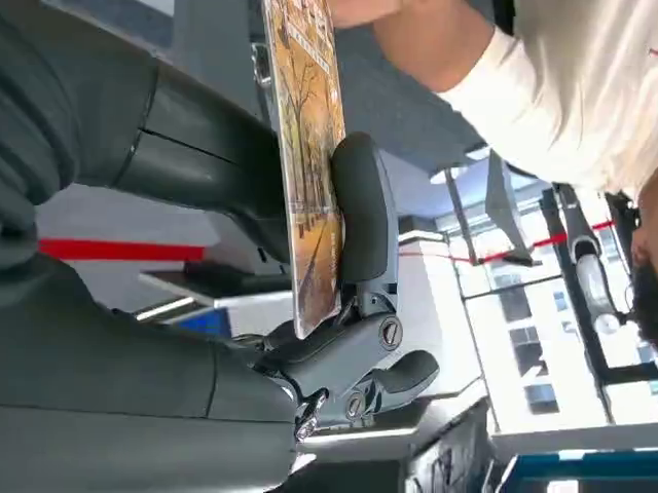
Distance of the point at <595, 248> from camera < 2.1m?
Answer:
Yes
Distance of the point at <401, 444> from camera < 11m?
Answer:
Yes
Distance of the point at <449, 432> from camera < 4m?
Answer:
Yes
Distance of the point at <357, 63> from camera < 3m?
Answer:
Yes
